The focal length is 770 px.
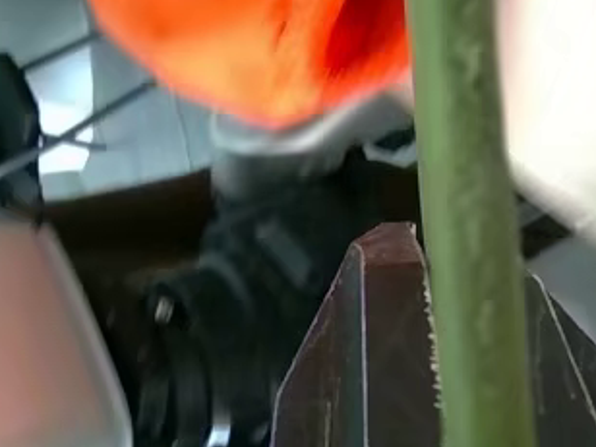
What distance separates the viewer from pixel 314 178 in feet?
1.440

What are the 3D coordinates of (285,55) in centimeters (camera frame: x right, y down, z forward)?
(-0.2, -3.4, 15.5)

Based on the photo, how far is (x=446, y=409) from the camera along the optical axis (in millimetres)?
61

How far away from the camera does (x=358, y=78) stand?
155 mm

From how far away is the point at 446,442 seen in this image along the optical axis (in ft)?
0.198

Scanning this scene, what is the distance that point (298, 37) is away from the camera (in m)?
0.151

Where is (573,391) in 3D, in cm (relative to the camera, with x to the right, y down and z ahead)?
(2.4, 1.4, 6.4)

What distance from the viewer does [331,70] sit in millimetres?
152

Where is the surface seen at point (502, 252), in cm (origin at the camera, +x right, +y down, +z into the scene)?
(1.7, 0.2, 6.3)

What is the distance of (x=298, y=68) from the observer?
154 millimetres

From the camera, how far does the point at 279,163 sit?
0.443 metres

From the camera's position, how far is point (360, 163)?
0.454 metres
